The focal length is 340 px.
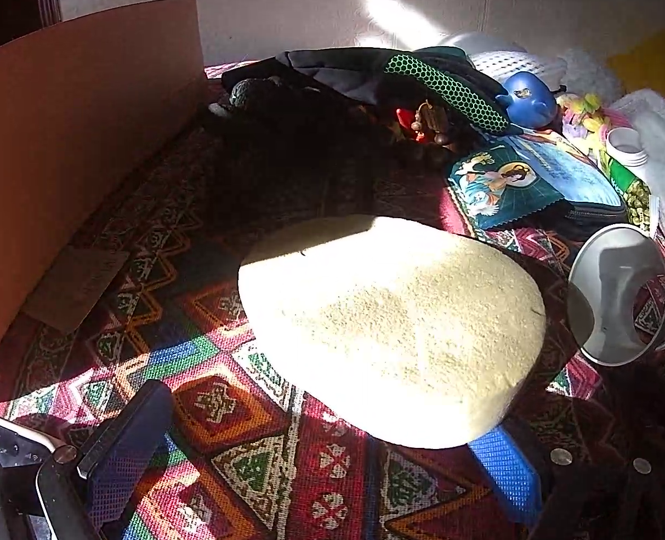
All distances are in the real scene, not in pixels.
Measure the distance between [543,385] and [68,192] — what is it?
0.845 feet

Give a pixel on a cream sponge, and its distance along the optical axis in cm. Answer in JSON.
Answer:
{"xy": [393, 325], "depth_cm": 9.1}

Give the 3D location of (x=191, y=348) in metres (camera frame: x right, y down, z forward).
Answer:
(-0.054, 0.030, 0.120)

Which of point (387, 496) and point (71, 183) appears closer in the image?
point (387, 496)

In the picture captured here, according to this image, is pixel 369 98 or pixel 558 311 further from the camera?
pixel 369 98

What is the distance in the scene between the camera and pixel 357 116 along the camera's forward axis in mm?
208

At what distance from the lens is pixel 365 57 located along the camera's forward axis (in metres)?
0.190

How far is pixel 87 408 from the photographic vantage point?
0.099m

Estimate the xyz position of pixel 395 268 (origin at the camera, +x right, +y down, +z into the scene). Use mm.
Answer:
(20, -1, 109)

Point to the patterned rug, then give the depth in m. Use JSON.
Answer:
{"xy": [256, 517], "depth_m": 0.079}

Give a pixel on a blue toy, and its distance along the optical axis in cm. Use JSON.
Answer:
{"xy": [527, 98], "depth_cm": 22.8}

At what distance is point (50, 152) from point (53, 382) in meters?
0.120

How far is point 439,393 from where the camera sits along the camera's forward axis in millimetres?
76

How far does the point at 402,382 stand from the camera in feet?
0.258

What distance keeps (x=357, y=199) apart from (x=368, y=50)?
0.348ft

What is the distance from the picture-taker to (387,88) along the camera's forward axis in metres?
0.203

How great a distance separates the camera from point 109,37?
140mm

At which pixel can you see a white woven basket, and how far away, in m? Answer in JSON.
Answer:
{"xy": [513, 60], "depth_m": 0.258}

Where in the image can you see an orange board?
[20,161]

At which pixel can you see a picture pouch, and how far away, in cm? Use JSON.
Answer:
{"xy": [530, 177], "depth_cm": 16.9}

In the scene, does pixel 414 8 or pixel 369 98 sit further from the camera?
pixel 414 8

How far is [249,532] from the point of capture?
75mm
